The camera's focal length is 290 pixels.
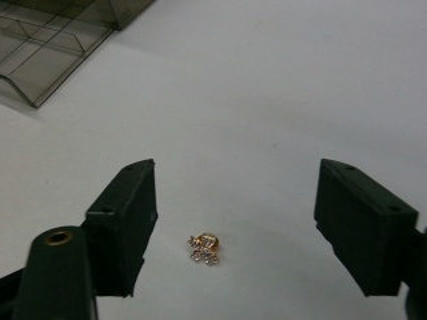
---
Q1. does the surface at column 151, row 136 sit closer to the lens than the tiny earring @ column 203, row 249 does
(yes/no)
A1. No

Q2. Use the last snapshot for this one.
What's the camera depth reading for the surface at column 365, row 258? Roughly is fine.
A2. Approximately 7 centimetres

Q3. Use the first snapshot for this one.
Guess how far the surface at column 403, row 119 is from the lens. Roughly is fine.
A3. Approximately 18 centimetres

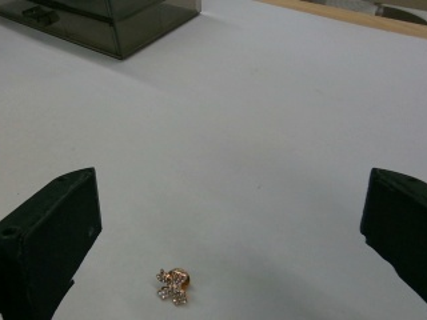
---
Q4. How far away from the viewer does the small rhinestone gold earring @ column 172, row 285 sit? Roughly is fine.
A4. Approximately 13 centimetres

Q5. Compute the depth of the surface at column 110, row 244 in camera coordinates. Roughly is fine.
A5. Approximately 15 centimetres

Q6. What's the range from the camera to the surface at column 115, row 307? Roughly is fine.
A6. Approximately 13 centimetres

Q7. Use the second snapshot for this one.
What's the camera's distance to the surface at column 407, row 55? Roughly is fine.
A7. Approximately 28 centimetres

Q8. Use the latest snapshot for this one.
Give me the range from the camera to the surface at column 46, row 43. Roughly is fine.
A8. Approximately 30 centimetres

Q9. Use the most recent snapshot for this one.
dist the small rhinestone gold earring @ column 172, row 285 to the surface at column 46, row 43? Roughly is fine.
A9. Approximately 29 centimetres

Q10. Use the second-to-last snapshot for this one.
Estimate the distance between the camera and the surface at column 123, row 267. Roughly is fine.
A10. Approximately 7 centimetres

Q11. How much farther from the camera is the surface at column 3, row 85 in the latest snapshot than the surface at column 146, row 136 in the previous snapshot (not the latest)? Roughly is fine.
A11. 5 centimetres

